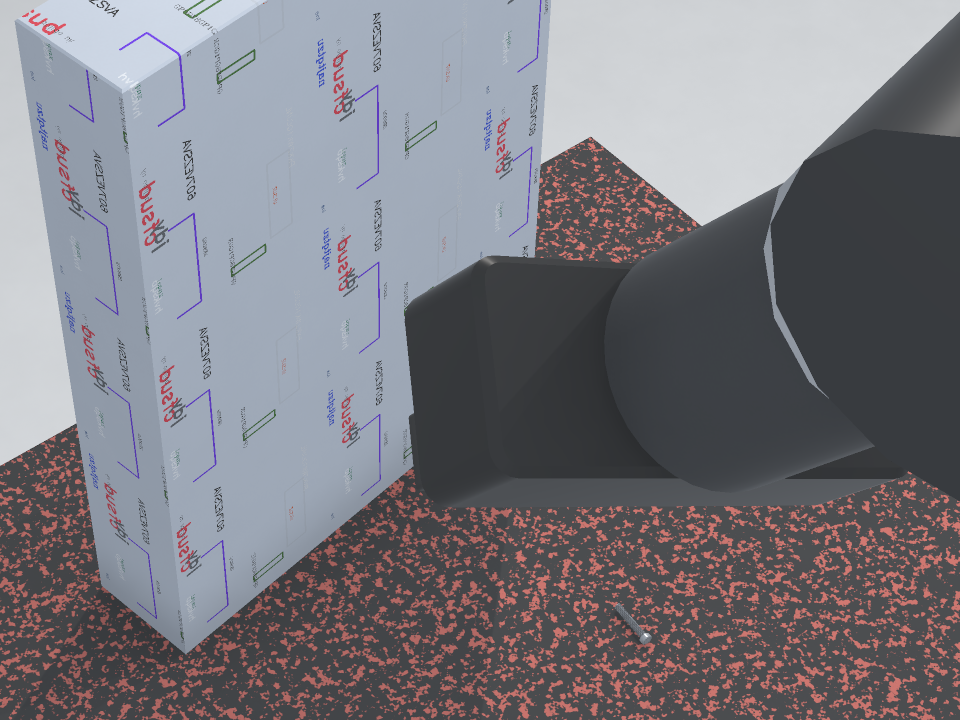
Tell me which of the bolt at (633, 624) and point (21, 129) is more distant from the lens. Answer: point (21, 129)
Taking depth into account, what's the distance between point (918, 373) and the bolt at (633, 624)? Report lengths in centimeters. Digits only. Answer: 45.7
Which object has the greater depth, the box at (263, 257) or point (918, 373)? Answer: box at (263, 257)
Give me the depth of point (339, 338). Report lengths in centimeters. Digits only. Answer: 88.9
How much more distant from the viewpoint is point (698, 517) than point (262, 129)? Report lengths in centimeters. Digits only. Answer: 20.6
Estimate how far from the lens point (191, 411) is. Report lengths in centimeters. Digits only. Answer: 83.5
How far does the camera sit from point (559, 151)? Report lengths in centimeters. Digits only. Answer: 221.3
